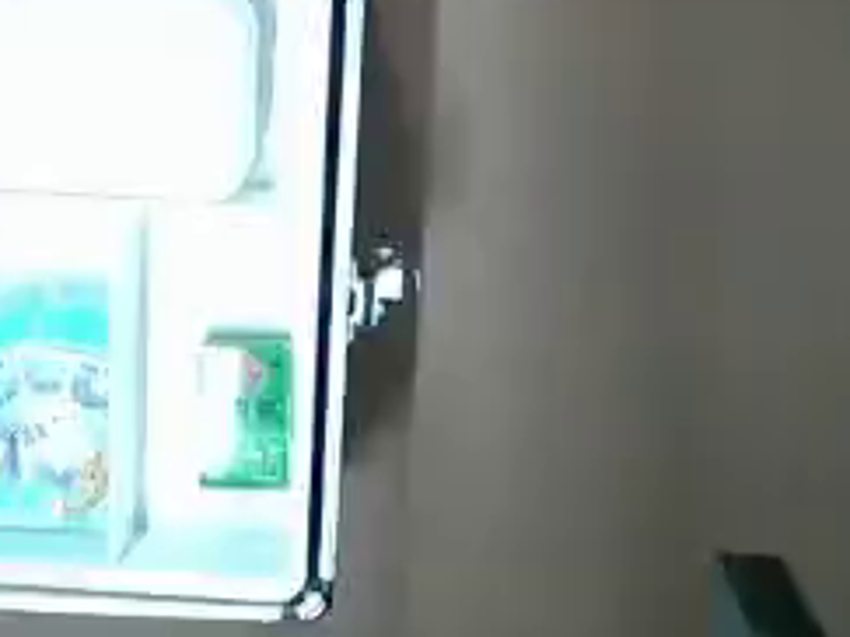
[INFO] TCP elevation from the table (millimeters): 443
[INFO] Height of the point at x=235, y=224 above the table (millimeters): 100
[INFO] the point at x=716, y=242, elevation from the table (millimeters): 0
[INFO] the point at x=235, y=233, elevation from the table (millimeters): 99
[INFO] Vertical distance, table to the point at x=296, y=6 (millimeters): 113
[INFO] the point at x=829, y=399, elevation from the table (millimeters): 0
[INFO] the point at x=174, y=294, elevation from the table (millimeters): 95
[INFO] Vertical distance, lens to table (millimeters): 587
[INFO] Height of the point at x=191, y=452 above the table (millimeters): 97
